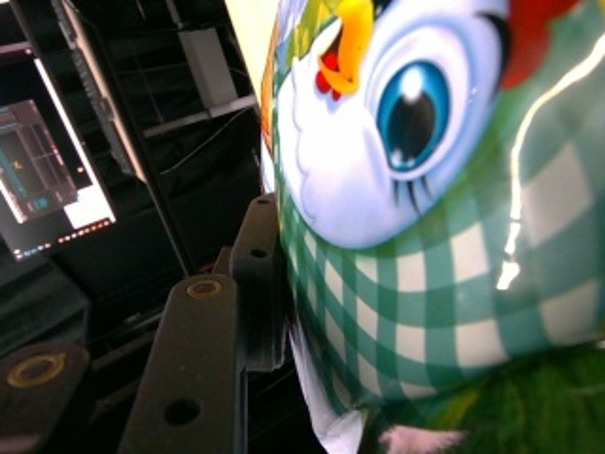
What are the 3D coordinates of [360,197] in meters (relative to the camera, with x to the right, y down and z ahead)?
(0.010, -0.005, 0.068)

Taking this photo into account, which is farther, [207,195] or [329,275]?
[207,195]

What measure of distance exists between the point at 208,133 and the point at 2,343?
119.0 cm

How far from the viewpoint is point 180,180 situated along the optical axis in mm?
1849

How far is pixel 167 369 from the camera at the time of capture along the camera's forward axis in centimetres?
6.5

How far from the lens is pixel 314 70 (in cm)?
7.5

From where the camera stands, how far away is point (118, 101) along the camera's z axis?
1088 millimetres

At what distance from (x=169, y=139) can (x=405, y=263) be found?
1866 mm

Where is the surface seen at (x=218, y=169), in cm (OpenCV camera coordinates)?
(-40.0, -27.5, 197.9)

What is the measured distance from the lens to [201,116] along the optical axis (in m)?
1.630

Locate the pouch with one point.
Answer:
(488, 235)

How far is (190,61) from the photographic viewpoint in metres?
1.591

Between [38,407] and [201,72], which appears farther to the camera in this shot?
[201,72]

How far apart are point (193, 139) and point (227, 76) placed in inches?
13.87

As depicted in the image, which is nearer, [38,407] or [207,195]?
[38,407]

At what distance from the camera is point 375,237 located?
66mm

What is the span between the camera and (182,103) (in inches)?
64.23

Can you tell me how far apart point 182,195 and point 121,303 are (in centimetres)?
55.8
